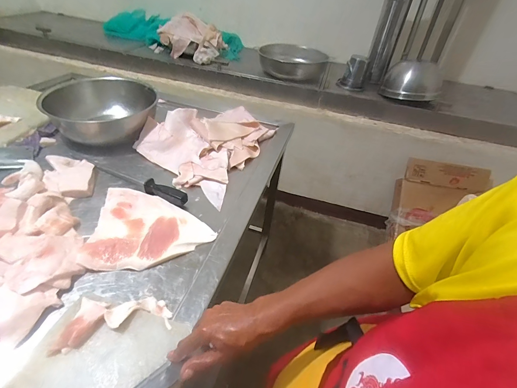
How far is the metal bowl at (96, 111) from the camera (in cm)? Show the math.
Opposite edges: (36, 106), (157, 98)
True size ≈ 40.5 cm
Apparent size = sqrt((157 - 36)^2 + (106 - 98)^2) = 121 px
Focal length ≈ 280 px
Distance = focal length * true size / apparent size = 280 * 40.5 / 121 = 93.7 cm
